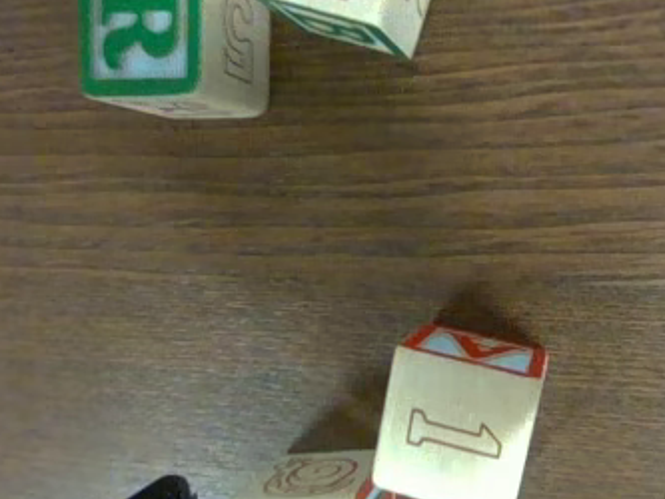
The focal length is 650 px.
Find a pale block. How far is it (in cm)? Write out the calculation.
Location: (174, 24)
Edges: (80, 32), (268, 32)
Size in the image = 268 - 80 = 188 px
True size: about 4.1 cm
Distance from the camera = focal length * true size / size in the image = 650 * 4.1 / 188 = 14.2 cm
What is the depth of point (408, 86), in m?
0.157
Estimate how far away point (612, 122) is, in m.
0.147
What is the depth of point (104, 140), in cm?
17.7
